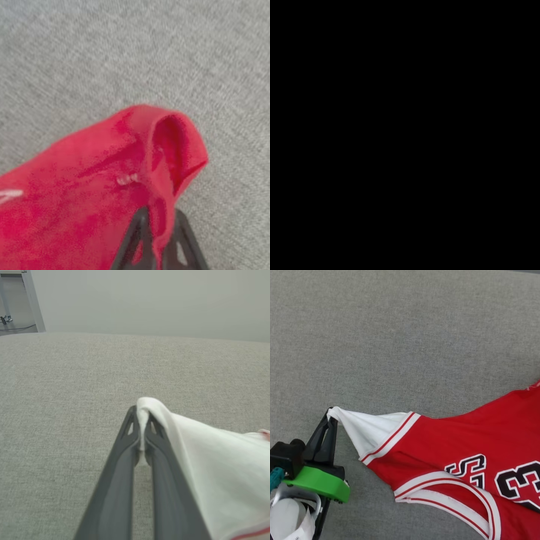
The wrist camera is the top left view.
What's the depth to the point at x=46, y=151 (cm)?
12.1 cm.
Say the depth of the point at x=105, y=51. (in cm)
14.1 cm.
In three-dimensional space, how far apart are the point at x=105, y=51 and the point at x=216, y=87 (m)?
0.044 m.
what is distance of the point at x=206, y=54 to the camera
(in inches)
5.6 in.
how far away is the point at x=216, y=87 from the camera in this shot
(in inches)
5.5 in.
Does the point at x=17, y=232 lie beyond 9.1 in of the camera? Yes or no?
No.
